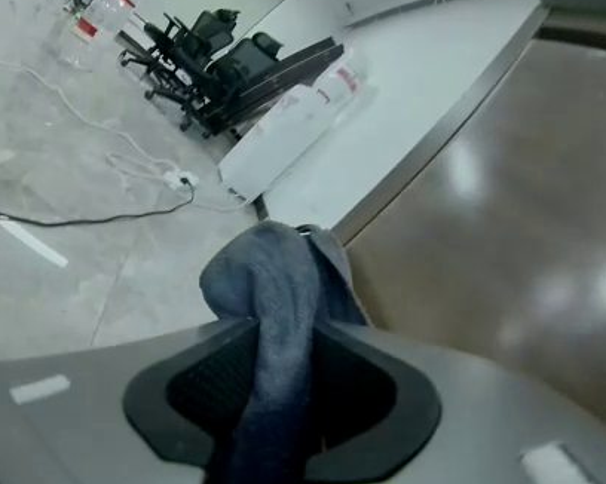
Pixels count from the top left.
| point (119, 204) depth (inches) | 20.4 |
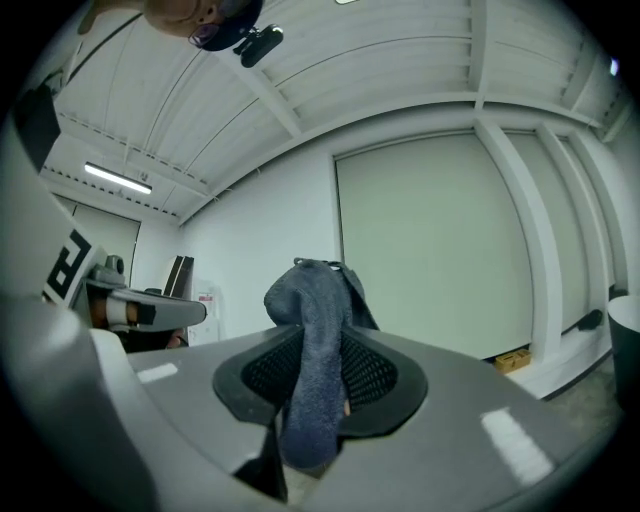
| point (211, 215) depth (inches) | 81.4 |
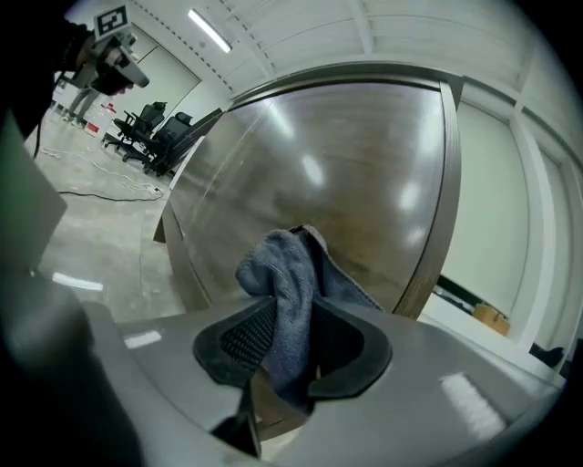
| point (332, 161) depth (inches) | 5.2 |
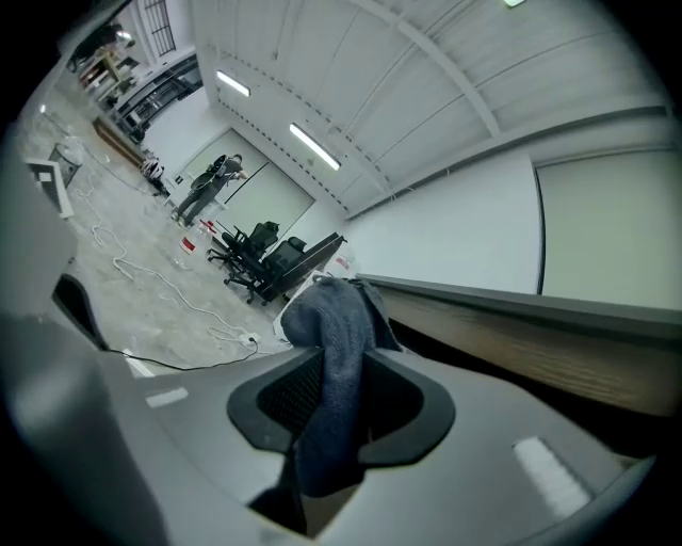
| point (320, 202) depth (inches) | 150.8 |
